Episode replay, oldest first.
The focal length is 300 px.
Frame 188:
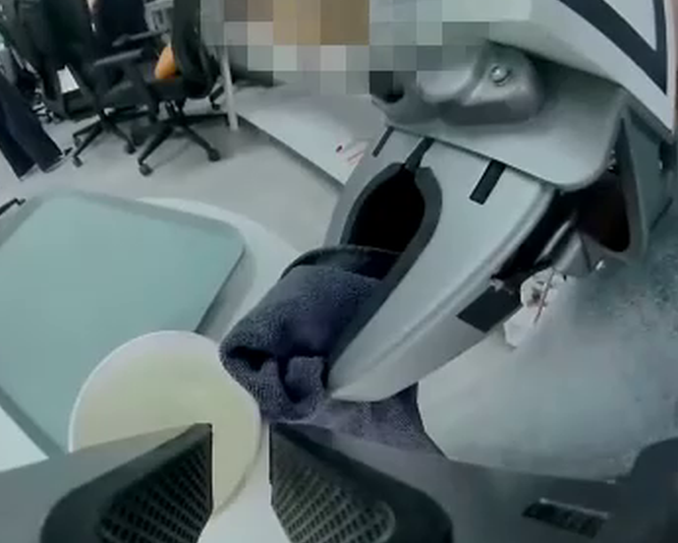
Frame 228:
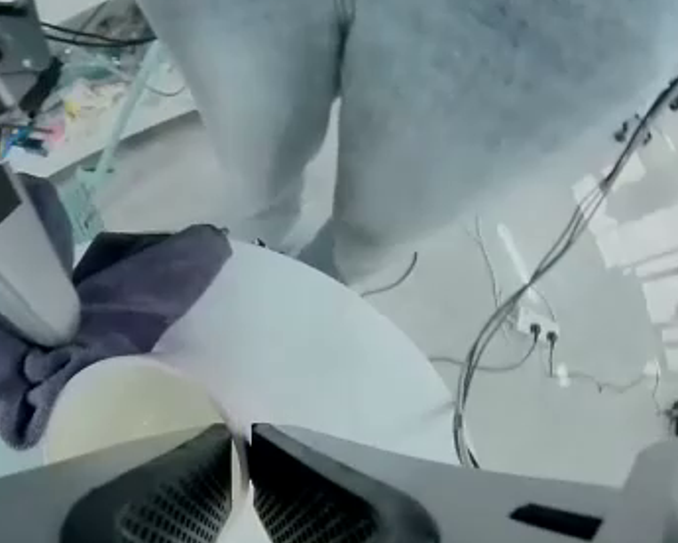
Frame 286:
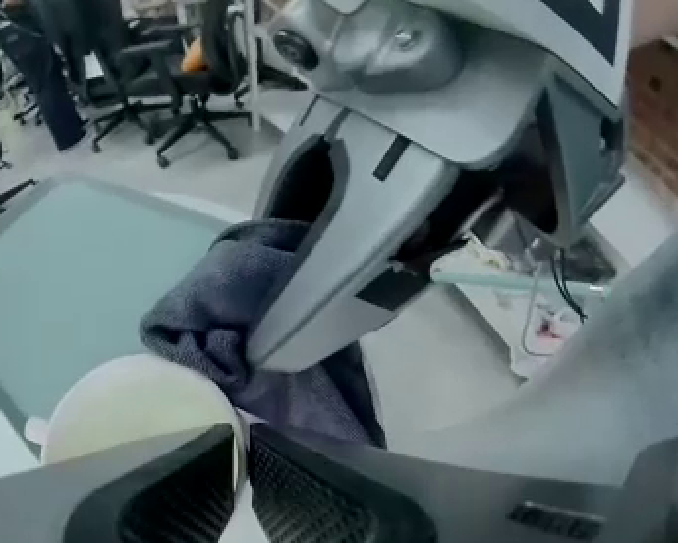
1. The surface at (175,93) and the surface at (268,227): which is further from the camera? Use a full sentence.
For the surface at (175,93) versus the surface at (268,227), the deeper object is the surface at (175,93).
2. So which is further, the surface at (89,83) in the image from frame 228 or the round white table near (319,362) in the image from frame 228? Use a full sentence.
Of the surface at (89,83) in the image from frame 228 and the round white table near (319,362) in the image from frame 228, the one sitting further away is the surface at (89,83) in the image from frame 228.
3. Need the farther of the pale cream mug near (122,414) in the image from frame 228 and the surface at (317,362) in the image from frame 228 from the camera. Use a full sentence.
Comparing how far the pale cream mug near (122,414) in the image from frame 228 and the surface at (317,362) in the image from frame 228 are from the camera, the farther is the surface at (317,362) in the image from frame 228.
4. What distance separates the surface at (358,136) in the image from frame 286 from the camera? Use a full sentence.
Along the camera's viewing axis, the surface at (358,136) in the image from frame 286 is 9.0cm out.
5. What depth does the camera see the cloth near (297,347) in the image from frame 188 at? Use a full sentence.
Measured from the camera, the cloth near (297,347) in the image from frame 188 is 12.2cm away.
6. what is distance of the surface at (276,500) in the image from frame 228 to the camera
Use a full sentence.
The camera's distance to the surface at (276,500) in the image from frame 228 comes out to 9.1cm.
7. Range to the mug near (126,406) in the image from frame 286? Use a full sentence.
The z-distance from the camera to the mug near (126,406) in the image from frame 286 is 9.9cm.
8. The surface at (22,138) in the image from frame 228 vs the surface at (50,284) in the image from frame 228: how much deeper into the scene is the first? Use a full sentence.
The surface at (22,138) in the image from frame 228 sits deeper in the scene than the surface at (50,284) in the image from frame 228, by 51.2cm.
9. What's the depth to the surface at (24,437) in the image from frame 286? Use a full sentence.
Measured from the camera, the surface at (24,437) in the image from frame 286 is 10.8cm away.
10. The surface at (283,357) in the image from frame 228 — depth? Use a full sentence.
The surface at (283,357) in the image from frame 228 is at a depth of 17.7cm.
